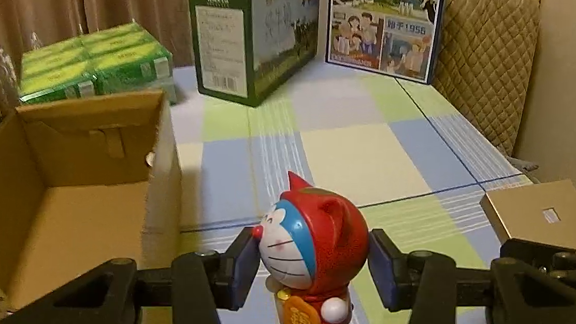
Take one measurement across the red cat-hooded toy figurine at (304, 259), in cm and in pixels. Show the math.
Physical size: about 3.7 cm
Endpoints: (259, 248), (356, 273)
Size in the image = sqrt((356 - 259)^2 + (273 - 248)^2) = 100 px
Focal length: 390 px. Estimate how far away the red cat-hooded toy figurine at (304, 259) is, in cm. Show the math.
Distance = focal length * physical size / size in the image = 390 * 3.7 / 100 = 14.4 cm
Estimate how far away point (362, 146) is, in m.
0.573
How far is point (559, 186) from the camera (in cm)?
22.6
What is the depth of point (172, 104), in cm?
65.1
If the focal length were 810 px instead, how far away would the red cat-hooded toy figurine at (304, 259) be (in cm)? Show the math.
Distance = focal length * physical size / size in the image = 810 * 3.7 / 100 = 30.0 cm
